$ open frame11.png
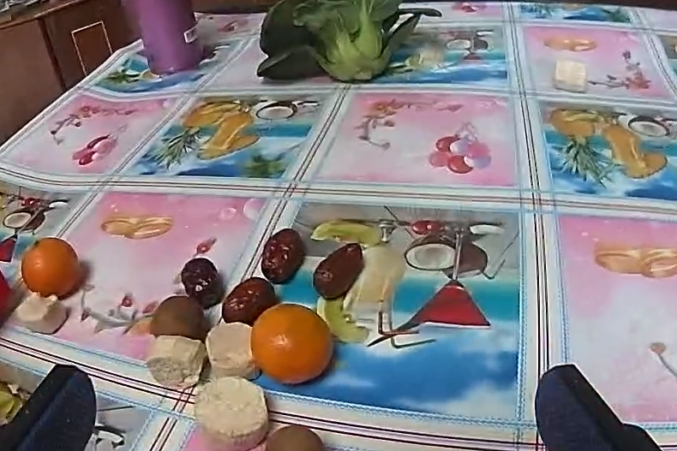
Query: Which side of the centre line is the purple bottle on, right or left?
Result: Left.
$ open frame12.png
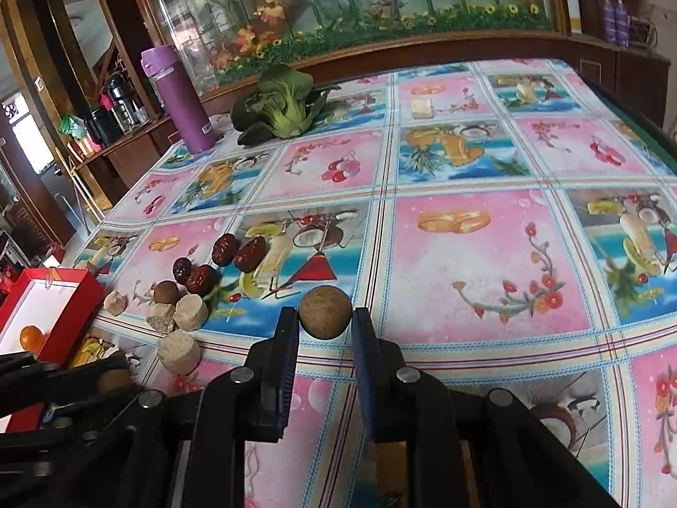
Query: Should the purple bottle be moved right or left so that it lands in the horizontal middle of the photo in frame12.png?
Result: Right.
